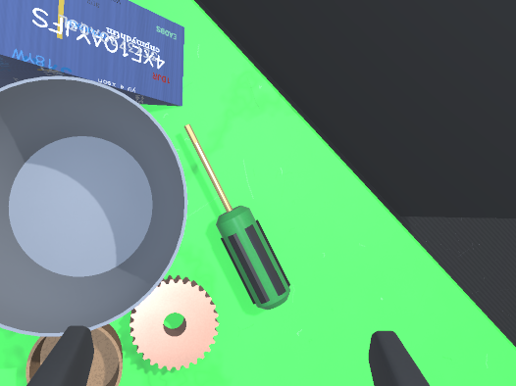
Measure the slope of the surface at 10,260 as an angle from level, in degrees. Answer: Around 79 degrees.
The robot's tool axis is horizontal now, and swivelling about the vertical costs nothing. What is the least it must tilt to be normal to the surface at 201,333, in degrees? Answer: Around 90 degrees.
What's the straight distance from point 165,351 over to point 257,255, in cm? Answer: Around 6 centimeters.
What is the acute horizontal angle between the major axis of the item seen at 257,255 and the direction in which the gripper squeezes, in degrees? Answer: Around 63 degrees.
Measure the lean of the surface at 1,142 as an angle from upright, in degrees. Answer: Around 9 degrees.
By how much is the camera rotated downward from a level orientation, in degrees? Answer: Around 77 degrees.
